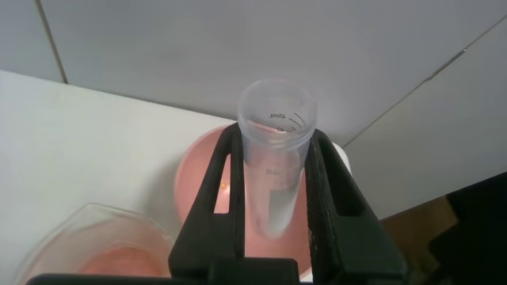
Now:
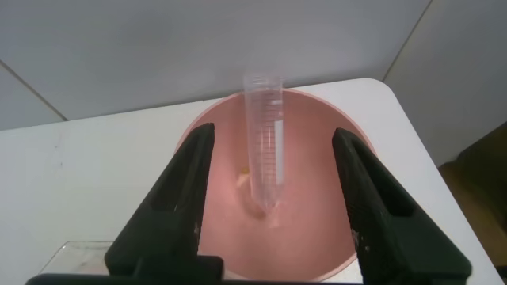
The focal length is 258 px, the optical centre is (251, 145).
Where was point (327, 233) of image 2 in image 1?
[279, 253]
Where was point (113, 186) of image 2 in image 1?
[97, 157]
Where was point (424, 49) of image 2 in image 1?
[380, 133]
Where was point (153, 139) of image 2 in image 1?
[147, 127]
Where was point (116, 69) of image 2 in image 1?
[143, 57]
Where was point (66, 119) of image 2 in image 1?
[66, 80]
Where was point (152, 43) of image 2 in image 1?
[187, 50]
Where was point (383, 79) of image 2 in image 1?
[344, 146]
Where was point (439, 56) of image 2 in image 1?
[388, 142]
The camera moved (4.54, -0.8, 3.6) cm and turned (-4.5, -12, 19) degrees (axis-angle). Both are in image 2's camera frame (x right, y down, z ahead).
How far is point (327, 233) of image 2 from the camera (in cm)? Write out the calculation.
In image 1: (279, 253)
Lens distortion: small
Corrected for the turn = (279, 253) rotated by (4.5, 12, -19) degrees = (365, 211)
Disparity in x = 365 − 327 = 38 px
Pixels from centre = 365 − 251 = 114 px
Depth = (focal length × move right − pixels from centre × move ahead) / disparity = (258 × 4.54 − 114 × 3.6) / 38 = (1171.32 − 410.4) / 38 = 760.92 / 38 = 20.0 cm
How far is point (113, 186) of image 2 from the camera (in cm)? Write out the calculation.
In image 1: (97, 157)
Lens distortion: small
Corrected for the turn = (97, 157) rotated by (4.5, 12, -19) degrees = (171, 173)
Disparity in x = 171 − 113 = 58 px
Pixels from centre = 171 − 251 = -80 px
Depth = (focal length × move right − pixels from centre × move ahead) / disparity = (258 × 4.54 − (-80) × 3.6) / 58 = (1171.32 − (-288)) / 58 = 1459.32 / 58 = 25.2 cm
